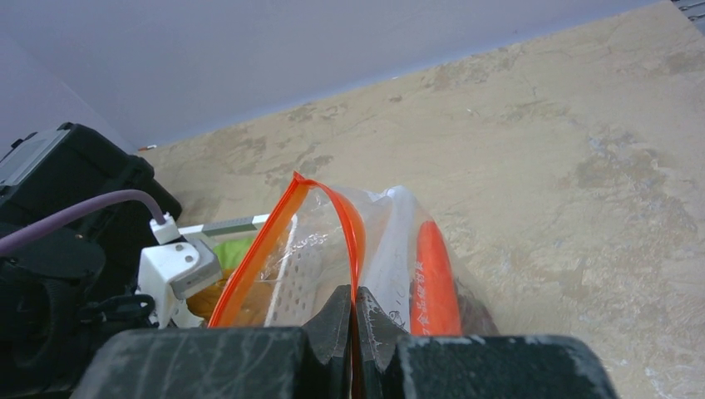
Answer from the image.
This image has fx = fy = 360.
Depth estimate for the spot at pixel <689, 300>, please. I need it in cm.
28.5cm.
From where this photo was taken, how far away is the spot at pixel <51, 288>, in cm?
21.7cm.
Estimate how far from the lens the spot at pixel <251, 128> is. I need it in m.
0.751m.
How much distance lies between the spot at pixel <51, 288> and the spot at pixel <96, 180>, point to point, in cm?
37.6cm.
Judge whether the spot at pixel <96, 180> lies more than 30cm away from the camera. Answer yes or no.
Yes.
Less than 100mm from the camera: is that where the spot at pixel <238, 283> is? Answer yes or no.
No.
